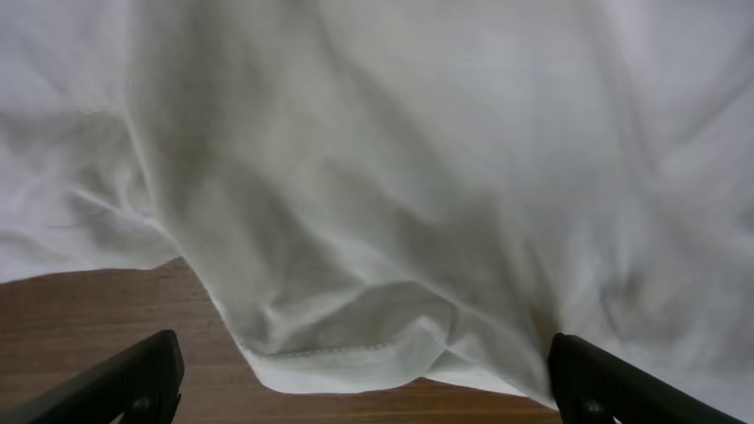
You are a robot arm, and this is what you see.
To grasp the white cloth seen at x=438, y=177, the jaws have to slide right.
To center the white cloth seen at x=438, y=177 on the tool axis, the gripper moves 2 cm right and 4 cm up.
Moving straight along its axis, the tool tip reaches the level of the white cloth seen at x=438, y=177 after 3 cm.
